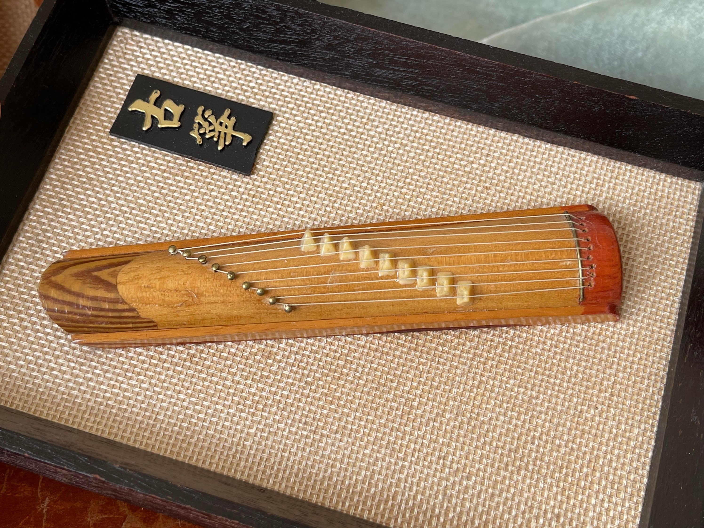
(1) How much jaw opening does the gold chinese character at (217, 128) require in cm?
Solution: 1.2 cm
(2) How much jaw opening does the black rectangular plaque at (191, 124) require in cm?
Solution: 1.9 cm
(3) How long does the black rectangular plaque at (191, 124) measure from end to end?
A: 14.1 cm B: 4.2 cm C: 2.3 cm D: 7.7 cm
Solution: B
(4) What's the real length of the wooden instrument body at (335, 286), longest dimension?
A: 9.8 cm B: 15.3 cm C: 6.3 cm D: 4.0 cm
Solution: B
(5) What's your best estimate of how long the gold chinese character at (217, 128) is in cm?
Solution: 1.8 cm
